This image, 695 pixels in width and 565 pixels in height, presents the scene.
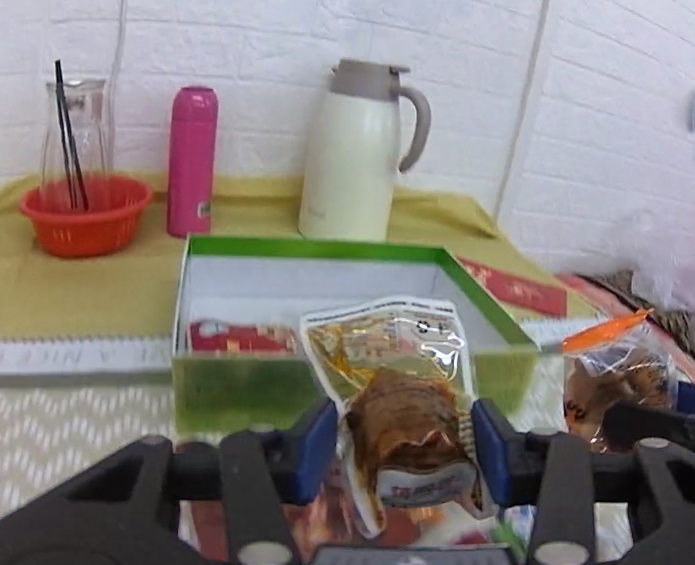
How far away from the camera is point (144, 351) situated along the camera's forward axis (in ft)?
1.38

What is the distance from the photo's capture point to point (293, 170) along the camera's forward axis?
76.7 centimetres

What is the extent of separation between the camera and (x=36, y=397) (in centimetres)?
33.9

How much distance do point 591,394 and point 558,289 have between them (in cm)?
52.7

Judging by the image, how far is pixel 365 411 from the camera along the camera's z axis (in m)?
0.14

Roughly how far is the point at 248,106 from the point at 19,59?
366 millimetres

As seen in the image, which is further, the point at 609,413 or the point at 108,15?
the point at 108,15

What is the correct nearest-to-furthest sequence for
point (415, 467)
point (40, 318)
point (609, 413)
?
point (415, 467) → point (609, 413) → point (40, 318)

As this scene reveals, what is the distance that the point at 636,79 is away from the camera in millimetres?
860

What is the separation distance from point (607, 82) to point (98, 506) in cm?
104.2

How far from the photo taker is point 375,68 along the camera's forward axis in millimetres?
626

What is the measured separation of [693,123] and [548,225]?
48.4 cm

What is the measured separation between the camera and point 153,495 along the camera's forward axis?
7.7cm

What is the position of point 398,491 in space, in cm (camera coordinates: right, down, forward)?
(1.3, 5.7, 12.9)

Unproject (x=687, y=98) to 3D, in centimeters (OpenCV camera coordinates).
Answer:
(76.8, -43.4, 91.6)

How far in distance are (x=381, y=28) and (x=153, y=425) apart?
0.63 metres

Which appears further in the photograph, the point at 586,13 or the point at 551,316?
the point at 586,13

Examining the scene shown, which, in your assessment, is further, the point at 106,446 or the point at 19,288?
the point at 19,288

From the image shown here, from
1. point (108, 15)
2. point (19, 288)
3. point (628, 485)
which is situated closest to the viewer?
point (628, 485)

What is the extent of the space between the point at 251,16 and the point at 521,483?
2.338 feet

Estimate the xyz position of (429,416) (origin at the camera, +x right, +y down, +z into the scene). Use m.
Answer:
(0.023, 0.038, 0.138)

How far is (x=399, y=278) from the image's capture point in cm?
56.2

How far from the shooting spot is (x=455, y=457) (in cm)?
12.9
